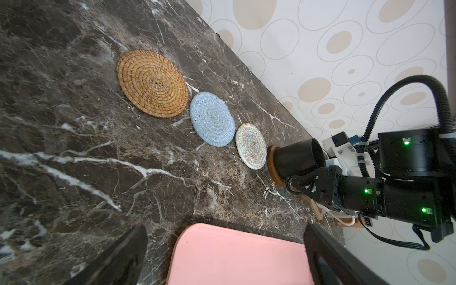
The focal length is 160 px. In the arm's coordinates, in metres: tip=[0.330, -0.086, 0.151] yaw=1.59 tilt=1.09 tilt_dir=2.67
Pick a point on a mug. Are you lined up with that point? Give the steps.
Mug: at (296, 158)
Spot straight below the gripper: (144, 229)
Offset right in the image: about 0.286 m
Offset up in the image: about 0.131 m
Image right, in the arm's axes = (cos(yaw), sin(yaw)) = (cos(1.59), sin(1.59)) = (-0.019, 1.000)
Image up, in the arm's axes = (-sin(yaw), cos(yaw)) = (-1.000, -0.019)
Move = offset right * image right + offset up * image up = 0.286 * (-0.019, 1.000) + 0.131 * (-1.000, -0.019) = (-0.136, 0.284) m
New position = tip + move = (0.330, -0.086) + (-0.136, 0.284) = (0.194, 0.198) m
Distance to move = sqrt((-0.136)^2 + 0.284^2) = 0.315 m
Lined up (within 0.02 m)? 0.315 >= 0.02, so no
